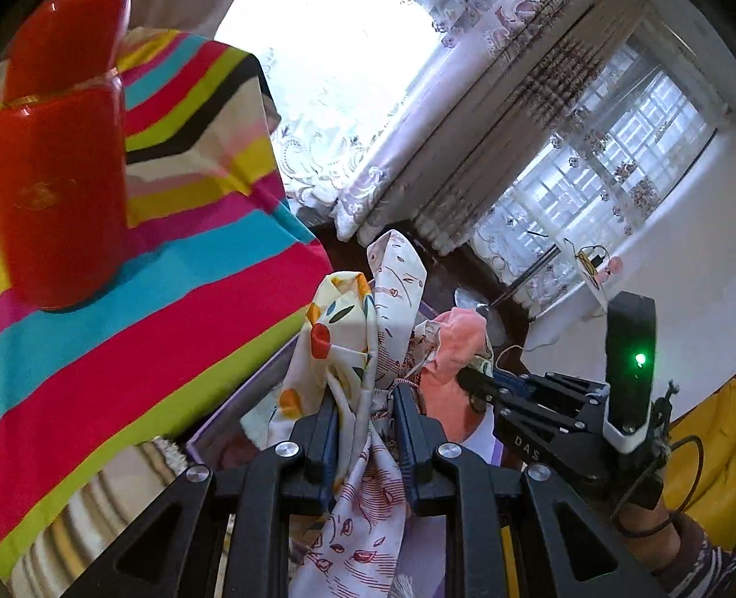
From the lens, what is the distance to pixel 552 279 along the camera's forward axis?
5.264ft

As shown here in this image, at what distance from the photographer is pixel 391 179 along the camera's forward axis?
3.549 feet

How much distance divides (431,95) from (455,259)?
1.226m

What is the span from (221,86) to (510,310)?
6.350 ft

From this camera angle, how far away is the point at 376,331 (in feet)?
0.387

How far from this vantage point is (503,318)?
174.6 cm

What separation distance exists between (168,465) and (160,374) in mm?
73

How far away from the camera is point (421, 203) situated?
1.640m

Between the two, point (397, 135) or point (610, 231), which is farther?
point (610, 231)

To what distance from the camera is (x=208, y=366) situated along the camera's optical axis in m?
0.199

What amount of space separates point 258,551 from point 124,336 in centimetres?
20.8

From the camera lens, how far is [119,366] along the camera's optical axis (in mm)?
157

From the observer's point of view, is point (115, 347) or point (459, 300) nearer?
point (115, 347)

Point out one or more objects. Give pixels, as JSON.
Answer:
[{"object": "red container", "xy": [60, 182]}, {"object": "printed fabric", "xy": [371, 464]}]

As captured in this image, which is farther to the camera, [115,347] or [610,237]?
[610,237]

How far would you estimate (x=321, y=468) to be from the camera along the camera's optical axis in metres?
0.072

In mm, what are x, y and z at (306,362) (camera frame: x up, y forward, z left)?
(-26, 118, 25)

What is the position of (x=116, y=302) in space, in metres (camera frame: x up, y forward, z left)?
(0.000, 0.179, 0.201)
